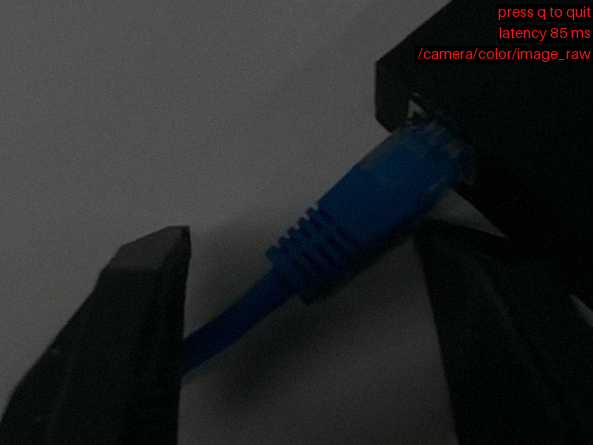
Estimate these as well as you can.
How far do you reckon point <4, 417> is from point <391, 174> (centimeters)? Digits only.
5.8
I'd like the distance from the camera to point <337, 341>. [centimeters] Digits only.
10.5
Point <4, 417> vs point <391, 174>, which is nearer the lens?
point <4, 417>
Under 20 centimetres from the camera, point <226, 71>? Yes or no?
yes
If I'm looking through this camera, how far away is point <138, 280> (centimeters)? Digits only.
7.7
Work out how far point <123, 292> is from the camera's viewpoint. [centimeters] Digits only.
7.4
